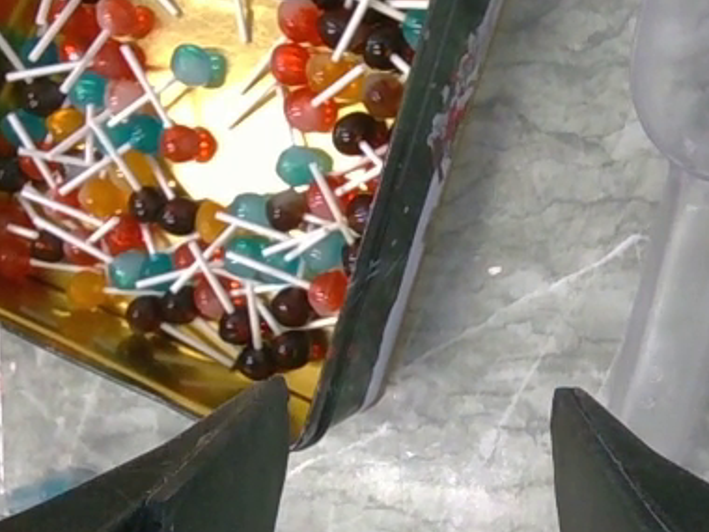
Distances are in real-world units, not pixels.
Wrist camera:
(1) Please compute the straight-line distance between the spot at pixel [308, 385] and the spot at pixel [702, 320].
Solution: 133 mm
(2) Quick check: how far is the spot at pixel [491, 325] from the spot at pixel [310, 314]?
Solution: 61 mm
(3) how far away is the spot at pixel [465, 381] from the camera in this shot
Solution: 267 mm
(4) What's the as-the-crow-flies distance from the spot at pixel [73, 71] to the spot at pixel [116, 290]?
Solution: 77 mm
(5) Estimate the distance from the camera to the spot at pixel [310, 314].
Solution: 277 mm
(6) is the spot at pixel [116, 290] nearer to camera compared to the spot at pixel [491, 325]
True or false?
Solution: false
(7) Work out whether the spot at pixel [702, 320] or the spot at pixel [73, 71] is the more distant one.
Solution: the spot at pixel [73, 71]
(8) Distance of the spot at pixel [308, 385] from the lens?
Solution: 284 mm
